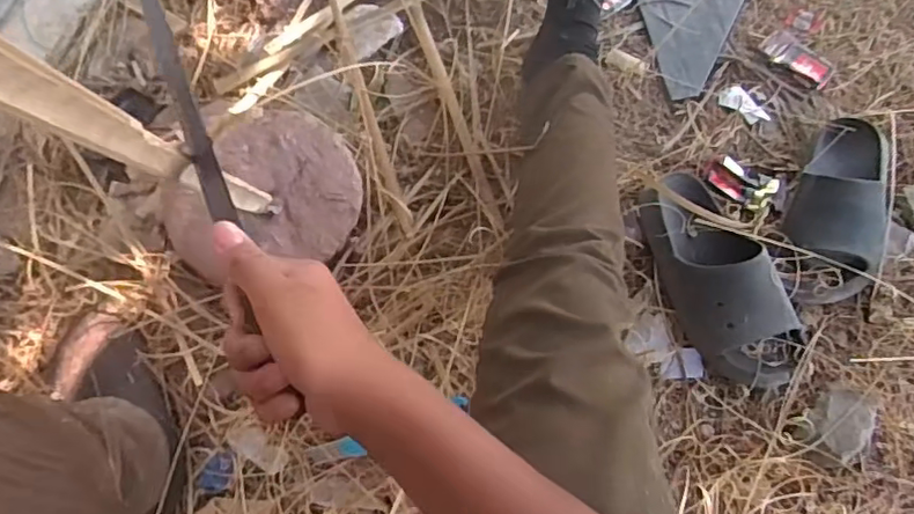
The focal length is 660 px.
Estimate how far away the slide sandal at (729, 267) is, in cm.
80.8
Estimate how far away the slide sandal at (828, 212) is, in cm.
84.5
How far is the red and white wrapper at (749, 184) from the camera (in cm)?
90.4
